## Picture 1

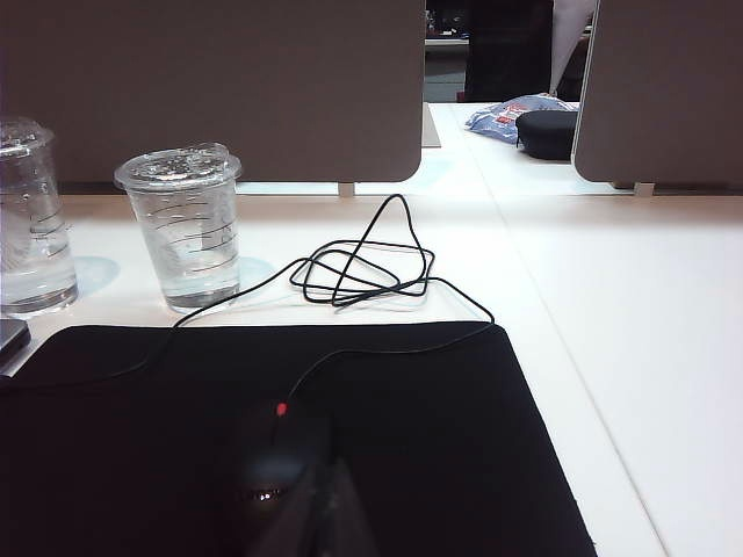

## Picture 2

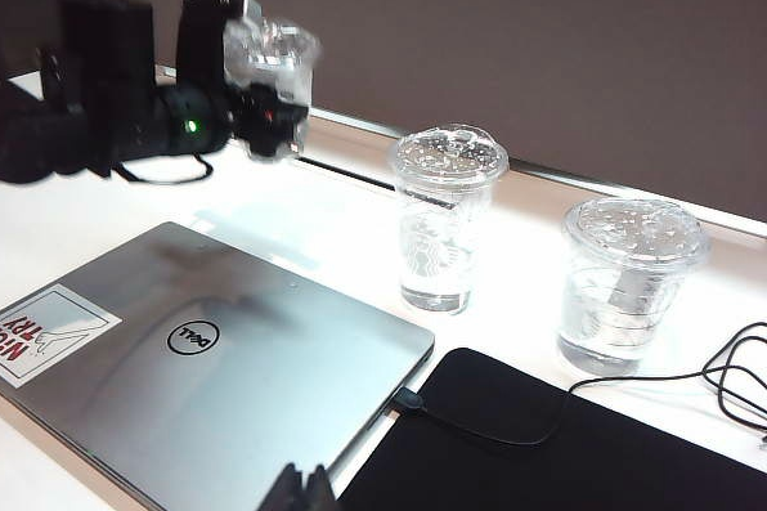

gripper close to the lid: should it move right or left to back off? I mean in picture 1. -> right
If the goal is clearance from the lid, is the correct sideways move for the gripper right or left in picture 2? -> left
